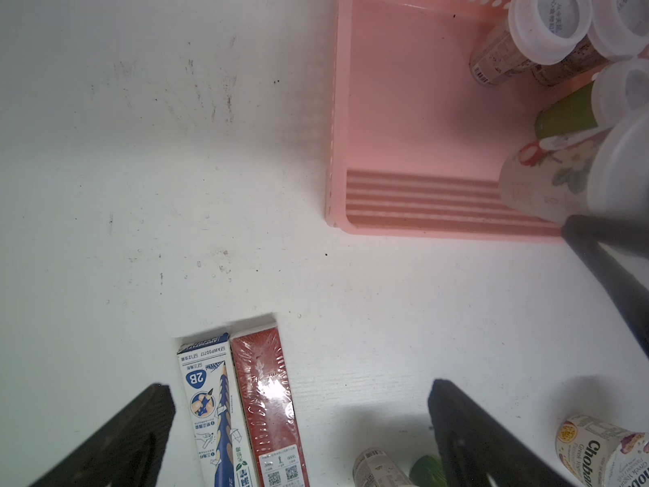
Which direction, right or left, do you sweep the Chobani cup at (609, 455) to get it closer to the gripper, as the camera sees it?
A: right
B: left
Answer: B
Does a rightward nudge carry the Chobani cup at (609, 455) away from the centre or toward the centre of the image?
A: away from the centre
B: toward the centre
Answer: A
